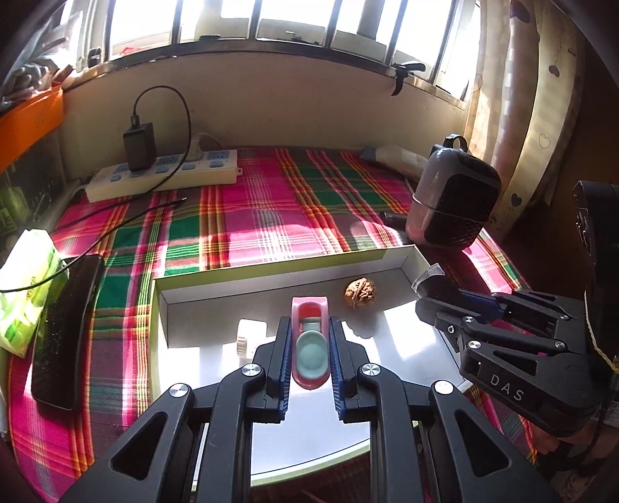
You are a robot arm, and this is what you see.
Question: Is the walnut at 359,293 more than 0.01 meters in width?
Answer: Yes.

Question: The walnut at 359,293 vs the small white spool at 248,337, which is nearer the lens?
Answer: small white spool

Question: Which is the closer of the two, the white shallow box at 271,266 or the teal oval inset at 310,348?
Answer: teal oval inset

